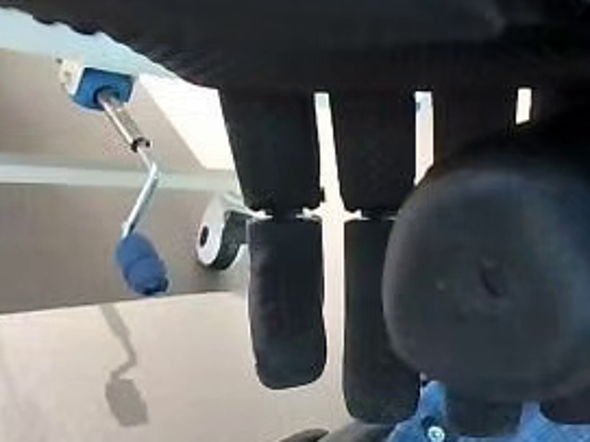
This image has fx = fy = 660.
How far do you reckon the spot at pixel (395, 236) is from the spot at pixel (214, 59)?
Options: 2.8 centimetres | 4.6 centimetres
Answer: 2.8 centimetres
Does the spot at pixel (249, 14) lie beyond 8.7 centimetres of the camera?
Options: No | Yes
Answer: No
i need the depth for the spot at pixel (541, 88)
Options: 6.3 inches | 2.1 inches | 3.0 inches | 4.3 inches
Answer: 3.0 inches
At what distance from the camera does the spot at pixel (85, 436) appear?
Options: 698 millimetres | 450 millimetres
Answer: 698 millimetres
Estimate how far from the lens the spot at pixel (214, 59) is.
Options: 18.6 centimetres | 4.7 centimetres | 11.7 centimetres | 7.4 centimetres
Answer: 7.4 centimetres
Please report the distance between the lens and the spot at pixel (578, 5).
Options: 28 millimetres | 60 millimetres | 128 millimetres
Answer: 60 millimetres
